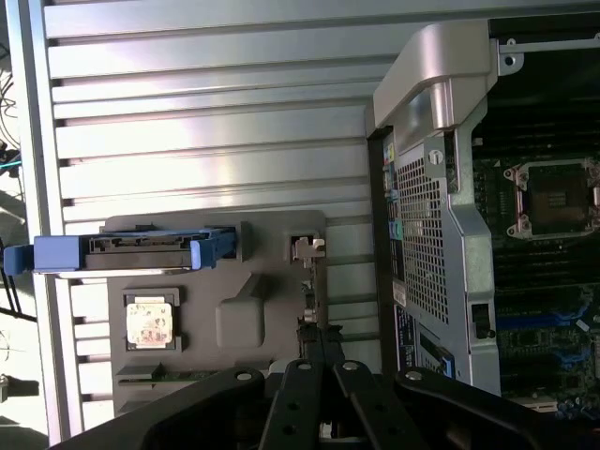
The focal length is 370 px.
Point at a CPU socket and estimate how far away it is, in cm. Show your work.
Location: (557, 192)
Opposite edges: (551, 161), (555, 238)
Size in the image = sqrt((555 - 551)^2 + (238 - 161)^2) = 77 px
Physical size: about 7.4 cm
Depth = focal length * physical size / size in the image = 370 * 7.4 / 77 = 35.6 cm
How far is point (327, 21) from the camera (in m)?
0.362
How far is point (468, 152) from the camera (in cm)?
21.9
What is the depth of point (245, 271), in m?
0.366
